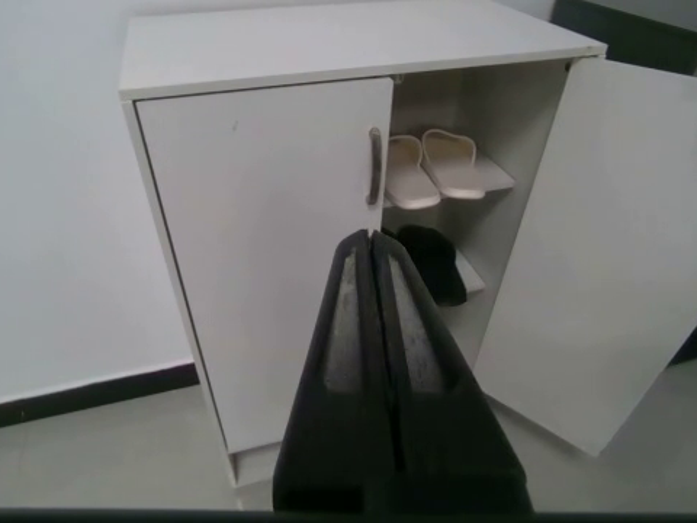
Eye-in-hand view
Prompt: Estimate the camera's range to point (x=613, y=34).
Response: 68.3 cm

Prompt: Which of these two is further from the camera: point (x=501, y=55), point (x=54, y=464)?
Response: Point (x=54, y=464)

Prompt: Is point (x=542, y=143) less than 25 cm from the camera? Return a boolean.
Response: False

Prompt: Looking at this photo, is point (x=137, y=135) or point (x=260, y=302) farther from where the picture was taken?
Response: Point (x=260, y=302)

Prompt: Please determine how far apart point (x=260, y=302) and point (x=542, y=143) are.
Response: 42.0 cm

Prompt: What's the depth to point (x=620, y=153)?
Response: 56.4 cm

